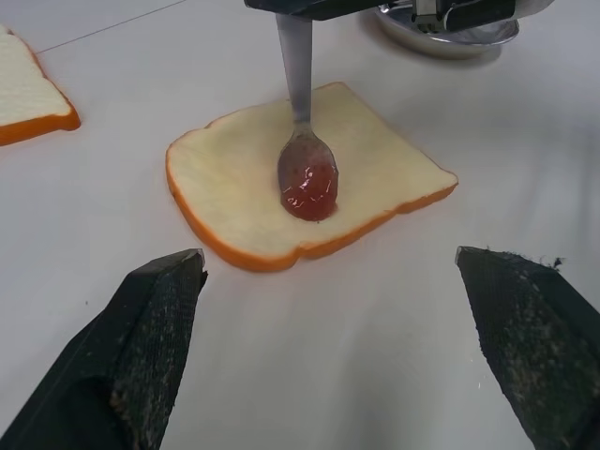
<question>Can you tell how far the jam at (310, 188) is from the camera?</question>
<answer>0.168 meters</answer>
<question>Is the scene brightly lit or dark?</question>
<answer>Fairly brightly lit</answer>
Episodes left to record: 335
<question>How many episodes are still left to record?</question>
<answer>335 episodes</answer>
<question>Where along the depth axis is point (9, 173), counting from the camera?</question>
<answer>0.186 meters</answer>
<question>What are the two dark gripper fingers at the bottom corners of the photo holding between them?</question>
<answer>Nothing, they're empty</answer>
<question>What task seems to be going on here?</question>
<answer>Putting jam on bread</answer>
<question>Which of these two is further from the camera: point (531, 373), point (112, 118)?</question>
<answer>point (112, 118)</answer>
